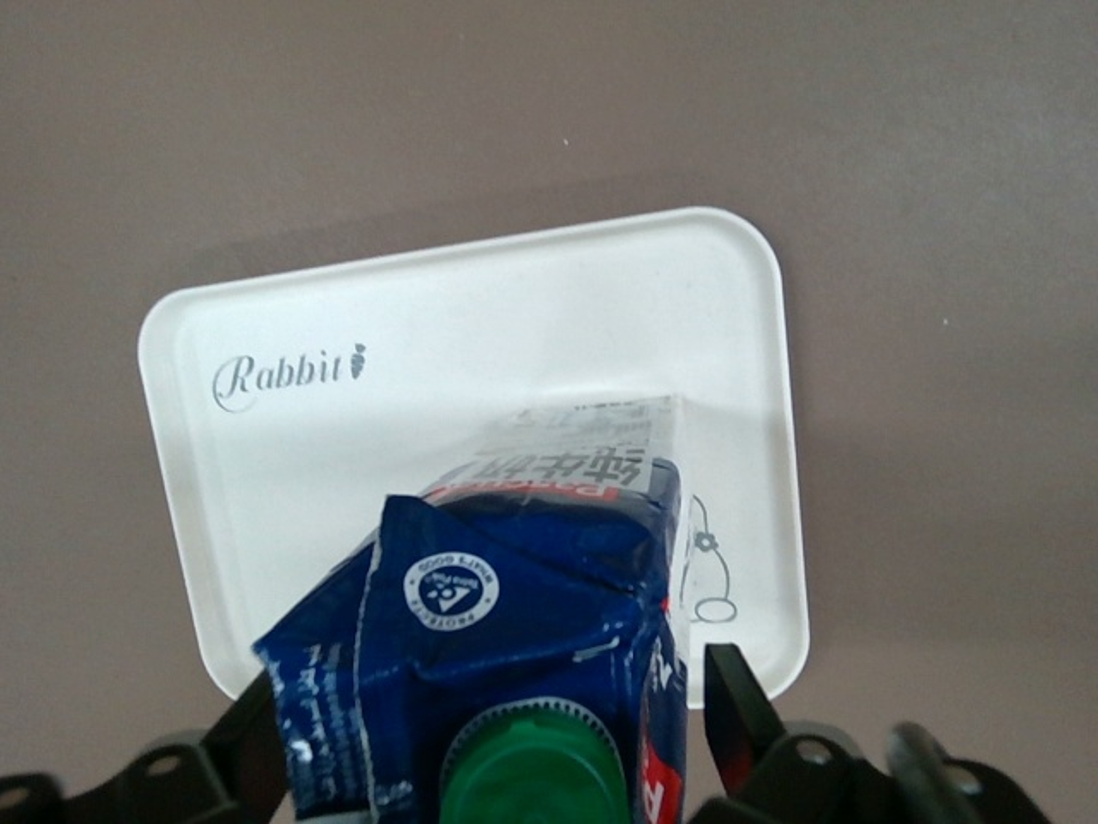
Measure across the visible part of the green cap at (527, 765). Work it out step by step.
True size ~ 2.6 cm
Edges: (453, 765), (620, 765)
Size in pixels = 620 - 453 = 167 px
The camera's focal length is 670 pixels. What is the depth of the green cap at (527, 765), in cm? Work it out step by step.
Distance from the camera = focal length * true size / size in pixels = 670 * 2.6 / 167 = 10.4 cm
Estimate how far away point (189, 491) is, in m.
0.333
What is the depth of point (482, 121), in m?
0.287
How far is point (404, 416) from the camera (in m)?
0.309
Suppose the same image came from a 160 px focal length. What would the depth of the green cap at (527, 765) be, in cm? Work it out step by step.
Distance from the camera = focal length * true size / size in pixels = 160 * 2.6 / 167 = 2.5 cm
